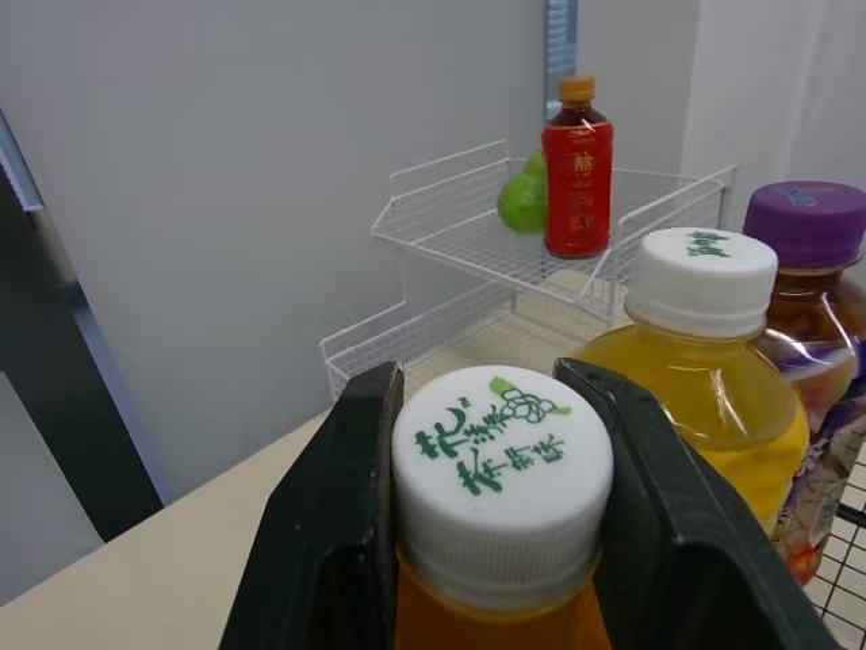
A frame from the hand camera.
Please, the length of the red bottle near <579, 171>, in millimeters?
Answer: I'd guess 128 mm.
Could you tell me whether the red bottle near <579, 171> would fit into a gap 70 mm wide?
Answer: Yes
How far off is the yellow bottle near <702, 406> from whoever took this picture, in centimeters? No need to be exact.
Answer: Roughly 11 cm from the viewpoint.
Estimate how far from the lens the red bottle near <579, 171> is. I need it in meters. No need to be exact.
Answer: About 0.38 m from the camera.
